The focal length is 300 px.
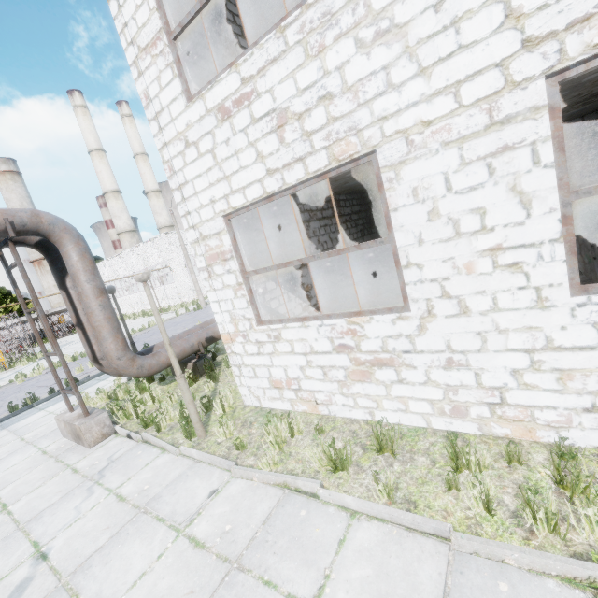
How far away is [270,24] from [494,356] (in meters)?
10.7

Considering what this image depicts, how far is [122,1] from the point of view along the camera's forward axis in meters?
5.08

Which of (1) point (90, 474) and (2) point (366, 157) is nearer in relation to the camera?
(2) point (366, 157)

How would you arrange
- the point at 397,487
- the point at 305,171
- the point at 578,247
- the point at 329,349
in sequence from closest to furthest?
the point at 397,487 → the point at 305,171 → the point at 329,349 → the point at 578,247

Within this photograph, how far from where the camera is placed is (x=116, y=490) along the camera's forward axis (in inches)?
196

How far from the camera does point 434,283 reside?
3.74 meters

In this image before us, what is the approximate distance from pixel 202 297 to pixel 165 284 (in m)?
9.22

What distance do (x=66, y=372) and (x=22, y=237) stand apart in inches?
131

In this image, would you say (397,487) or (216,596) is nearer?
(216,596)

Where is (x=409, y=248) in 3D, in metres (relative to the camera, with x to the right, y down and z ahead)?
(1.40, -0.64, 3.78)

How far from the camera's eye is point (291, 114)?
4.08 m

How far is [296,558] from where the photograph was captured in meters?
3.09

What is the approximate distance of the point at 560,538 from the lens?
2.62m

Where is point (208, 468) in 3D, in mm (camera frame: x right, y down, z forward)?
(-1461, 2747, 4844)

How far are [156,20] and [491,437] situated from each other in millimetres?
7985

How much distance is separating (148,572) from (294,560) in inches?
68.9

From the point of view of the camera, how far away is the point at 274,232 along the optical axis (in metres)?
7.78

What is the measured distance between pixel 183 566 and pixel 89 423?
4748 millimetres

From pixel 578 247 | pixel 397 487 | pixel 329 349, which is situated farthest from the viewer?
pixel 578 247

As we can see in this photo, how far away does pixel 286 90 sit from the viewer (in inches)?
158

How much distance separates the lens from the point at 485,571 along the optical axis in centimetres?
255

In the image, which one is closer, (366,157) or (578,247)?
(366,157)

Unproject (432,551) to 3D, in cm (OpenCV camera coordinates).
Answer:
(125, 237, 280)
